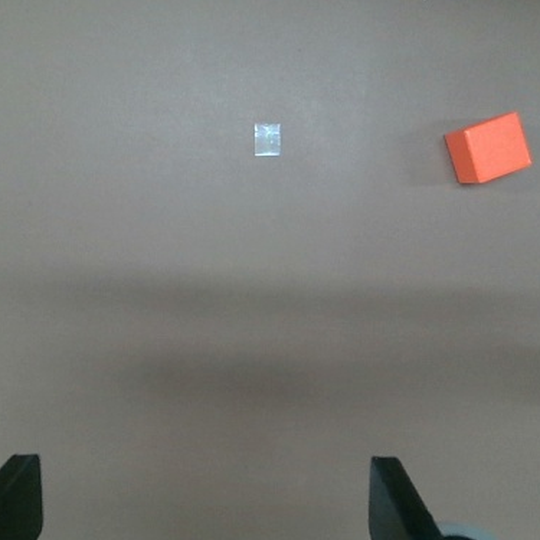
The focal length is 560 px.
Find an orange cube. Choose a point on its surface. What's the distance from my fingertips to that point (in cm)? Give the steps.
Where the fingertips would meet: pixel (207, 469), depth ≈ 16.4 cm
Orange cube: pixel (488, 150), depth ≈ 48.2 cm
Forward = object depth - fingertip depth = 48.2 - 16.4 = 31.8 cm
Right of the fingertips ≈ 22.4 cm
Down from the fingertips ≈ -15.6 cm
Distance = sqrt(forward^2 + right^2 + down^2) = sqrt(31.8^2 + 22.4^2 + (-15.6)^2) = 41.9 cm
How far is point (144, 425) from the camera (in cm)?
56.9
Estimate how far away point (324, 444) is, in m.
0.571
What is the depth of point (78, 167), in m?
0.531
